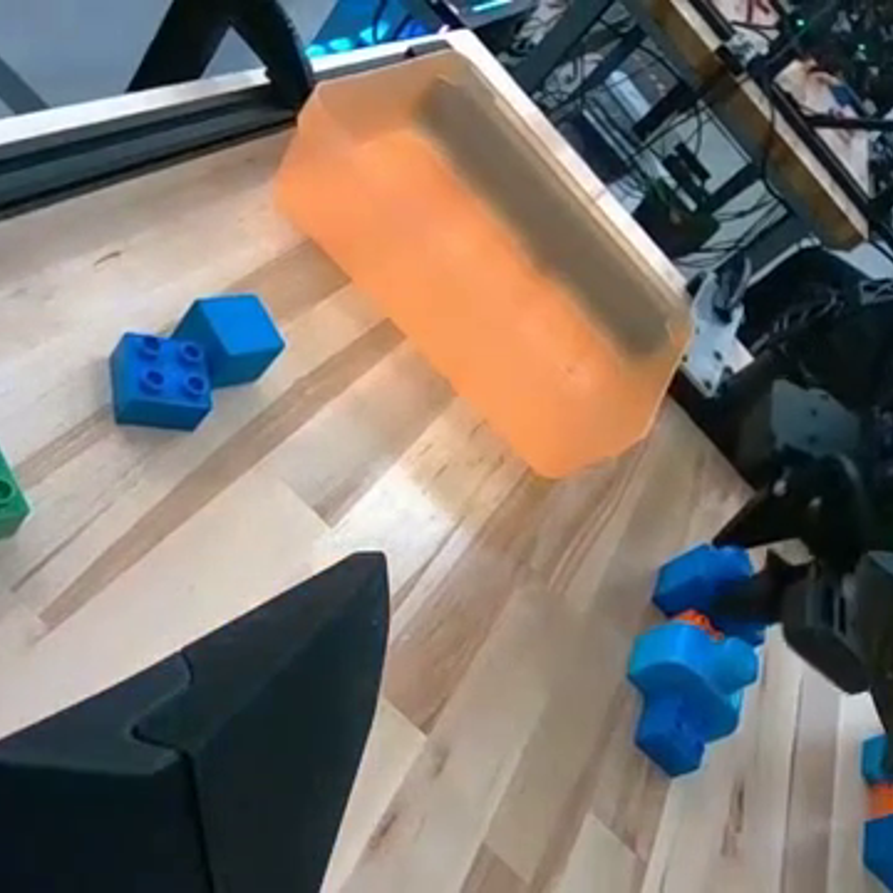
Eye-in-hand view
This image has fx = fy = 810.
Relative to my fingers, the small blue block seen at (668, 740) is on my right.
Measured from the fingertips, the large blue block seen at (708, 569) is 0.377 m away.
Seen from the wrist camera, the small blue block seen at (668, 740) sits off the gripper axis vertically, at 0.228 m down.
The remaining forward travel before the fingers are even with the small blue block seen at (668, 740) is 0.246 m.
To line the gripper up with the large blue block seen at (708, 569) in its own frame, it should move 0.078 m right and 0.171 m down.
